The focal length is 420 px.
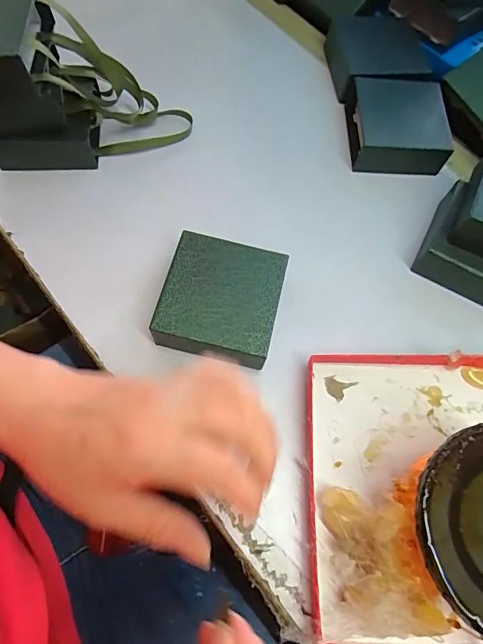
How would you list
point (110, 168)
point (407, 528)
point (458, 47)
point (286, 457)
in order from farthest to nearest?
point (458, 47) → point (110, 168) → point (286, 457) → point (407, 528)

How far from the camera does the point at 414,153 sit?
16.00 inches

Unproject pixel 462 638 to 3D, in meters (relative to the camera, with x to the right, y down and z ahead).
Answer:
(0.147, 0.212, 0.279)

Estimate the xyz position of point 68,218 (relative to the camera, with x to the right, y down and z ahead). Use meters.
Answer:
(-0.190, -0.114, 0.460)

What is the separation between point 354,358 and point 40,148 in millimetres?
328

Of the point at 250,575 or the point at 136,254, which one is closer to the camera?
the point at 250,575

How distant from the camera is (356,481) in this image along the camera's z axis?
30.8cm

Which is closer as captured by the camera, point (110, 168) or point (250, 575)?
point (250, 575)

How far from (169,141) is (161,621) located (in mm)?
455

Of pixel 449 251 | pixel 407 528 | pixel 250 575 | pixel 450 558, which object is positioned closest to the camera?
pixel 450 558

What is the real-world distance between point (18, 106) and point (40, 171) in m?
0.068

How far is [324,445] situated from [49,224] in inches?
14.74

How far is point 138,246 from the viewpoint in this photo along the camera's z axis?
0.509 m

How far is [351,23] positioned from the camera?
46.6cm

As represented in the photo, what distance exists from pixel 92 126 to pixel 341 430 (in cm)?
34.3

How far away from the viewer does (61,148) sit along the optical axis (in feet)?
1.230

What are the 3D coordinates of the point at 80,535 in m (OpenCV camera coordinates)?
(-0.156, 0.206, 0.403)

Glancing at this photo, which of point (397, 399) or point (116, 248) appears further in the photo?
point (116, 248)

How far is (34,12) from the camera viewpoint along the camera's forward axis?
34.4 centimetres

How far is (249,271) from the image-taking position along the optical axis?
0.334 m

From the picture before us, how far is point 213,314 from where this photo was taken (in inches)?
12.52

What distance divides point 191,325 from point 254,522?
0.488 ft

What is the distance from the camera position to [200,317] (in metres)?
0.317
